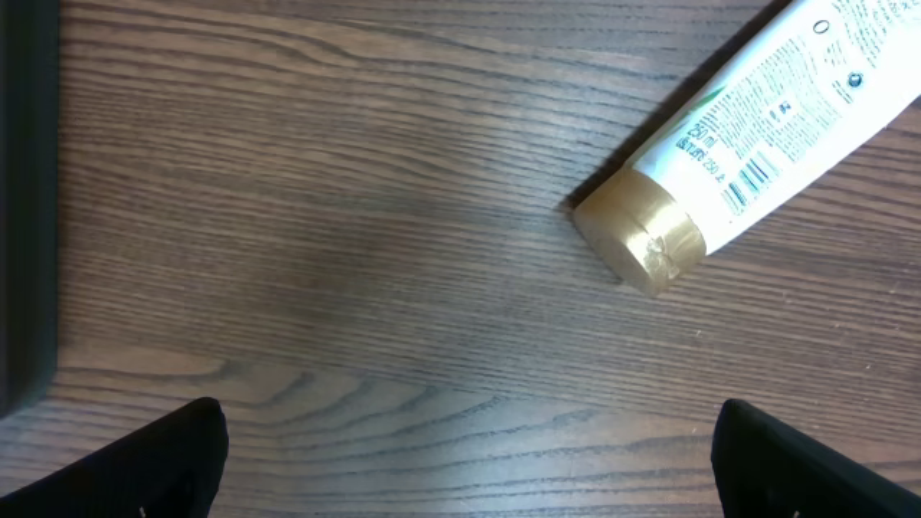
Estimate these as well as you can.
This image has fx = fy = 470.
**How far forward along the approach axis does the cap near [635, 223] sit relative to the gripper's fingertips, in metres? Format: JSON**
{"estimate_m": 0.090}

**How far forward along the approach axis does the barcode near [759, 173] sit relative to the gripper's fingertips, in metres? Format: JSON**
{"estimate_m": 0.097}

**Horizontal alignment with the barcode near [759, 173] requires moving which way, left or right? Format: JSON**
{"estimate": "right"}

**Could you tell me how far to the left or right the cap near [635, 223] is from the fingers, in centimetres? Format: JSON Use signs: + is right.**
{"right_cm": 6.4}

